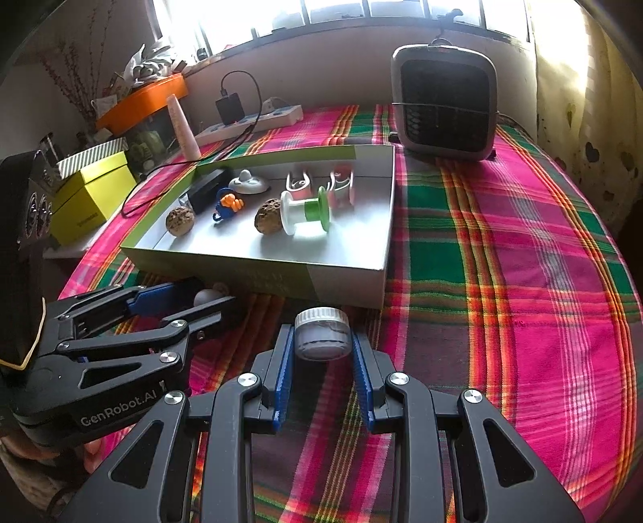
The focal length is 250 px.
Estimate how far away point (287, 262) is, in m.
0.12
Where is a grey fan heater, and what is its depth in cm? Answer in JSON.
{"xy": [444, 104], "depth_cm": 18.5}
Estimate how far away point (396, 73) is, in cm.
18.8
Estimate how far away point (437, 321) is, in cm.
12.5
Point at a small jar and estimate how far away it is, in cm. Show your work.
Location: (321, 338)
Endpoints: (294, 334), (351, 334)
Apparent size = 351 - 294 = 57 px
Real size ≈ 2.6 cm
Depth = focal length * real size / apparent size = 250 * 2.6 / 57 = 11.4 cm
